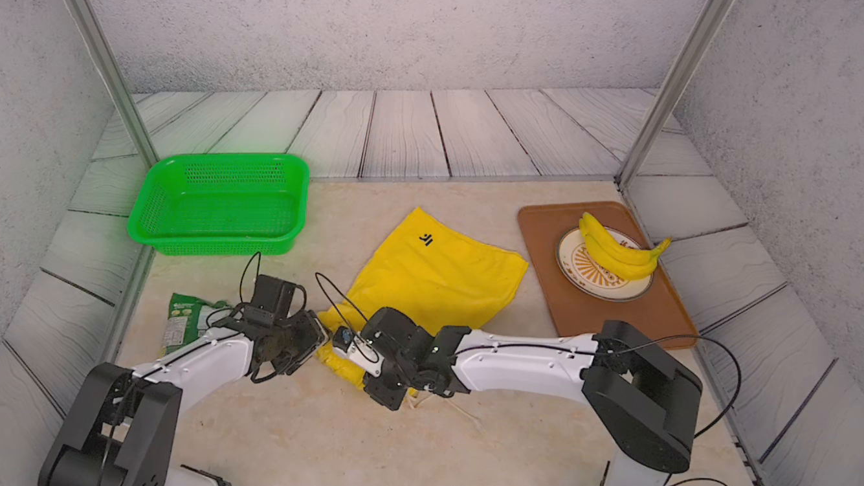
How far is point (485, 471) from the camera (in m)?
0.807
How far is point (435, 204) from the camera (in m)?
1.186
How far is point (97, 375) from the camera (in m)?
0.470
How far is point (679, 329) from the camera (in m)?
0.974
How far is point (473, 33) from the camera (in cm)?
98.1
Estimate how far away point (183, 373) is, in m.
0.514
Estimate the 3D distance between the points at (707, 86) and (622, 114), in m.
0.180
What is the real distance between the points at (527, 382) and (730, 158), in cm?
69.5
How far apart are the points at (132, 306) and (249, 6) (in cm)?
65.6
